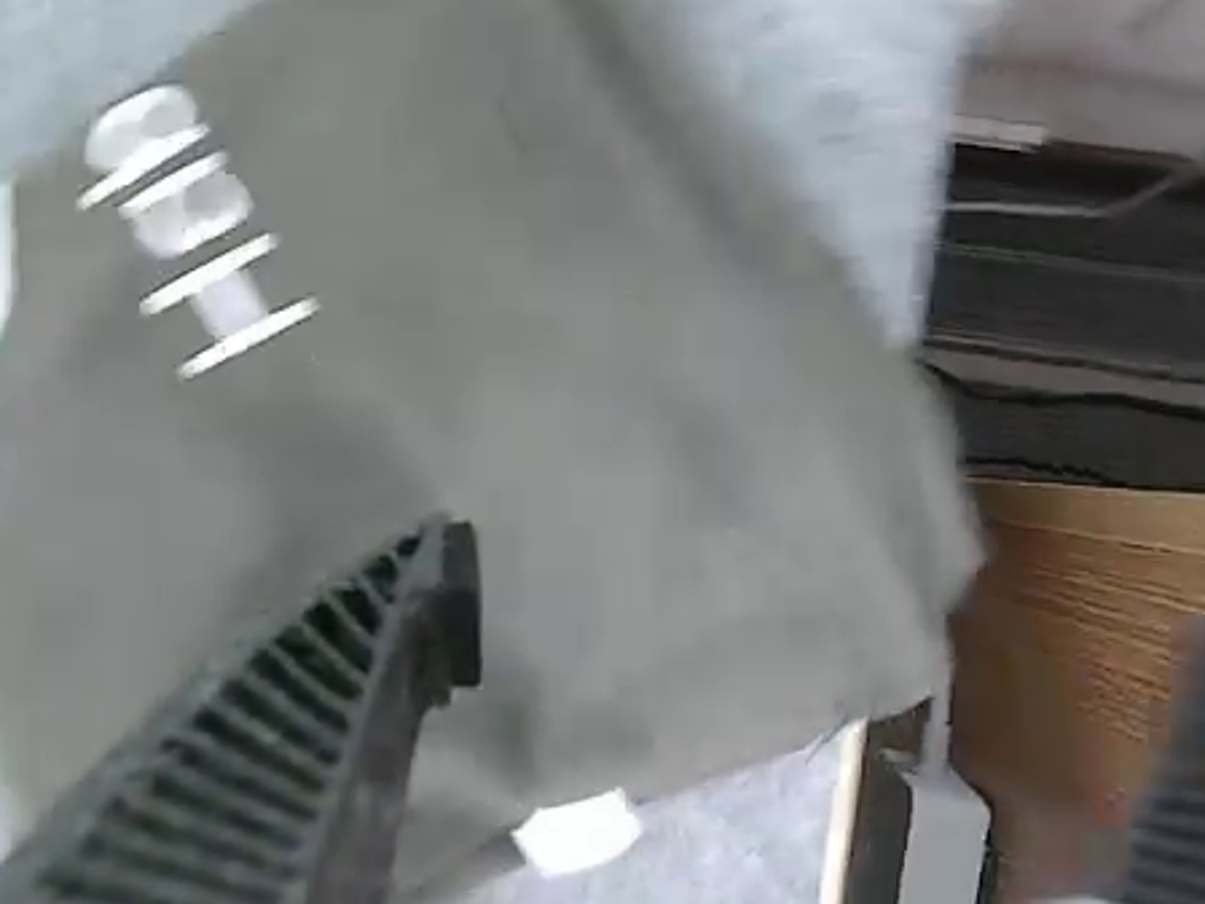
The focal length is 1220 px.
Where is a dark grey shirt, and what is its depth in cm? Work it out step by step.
Position in the image: (513, 374)
Edges: (176, 59), (587, 794)
Size in the image = sqrt((587 - 176)**2 + (794 - 59)**2) = 842 px
Actual size ~ 15.7 cm
Depth = focal length * actual size / size in the image = 1220 * 15.7 / 842 = 22.7 cm
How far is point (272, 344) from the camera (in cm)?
22.6
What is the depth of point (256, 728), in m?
0.10
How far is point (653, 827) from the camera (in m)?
0.24
